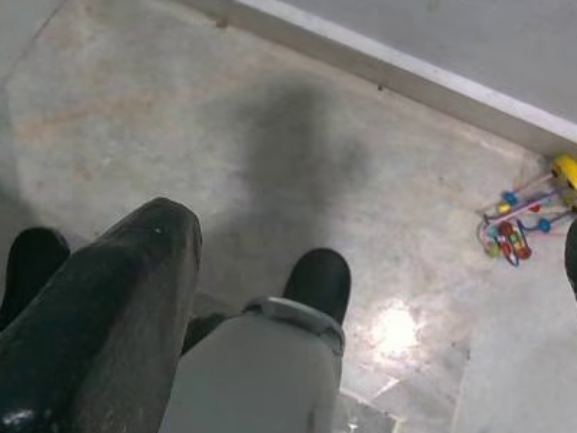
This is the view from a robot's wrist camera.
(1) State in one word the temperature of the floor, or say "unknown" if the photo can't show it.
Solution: Unknown
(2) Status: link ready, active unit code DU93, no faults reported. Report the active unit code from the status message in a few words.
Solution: The code is DU93.
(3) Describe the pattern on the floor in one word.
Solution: Mottled
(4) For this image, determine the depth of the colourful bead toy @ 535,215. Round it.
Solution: 62 cm
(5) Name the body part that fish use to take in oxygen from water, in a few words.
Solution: Their gills
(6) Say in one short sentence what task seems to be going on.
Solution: A gripper seems to be moving over the floor, perhaps to pick up the bead toy.
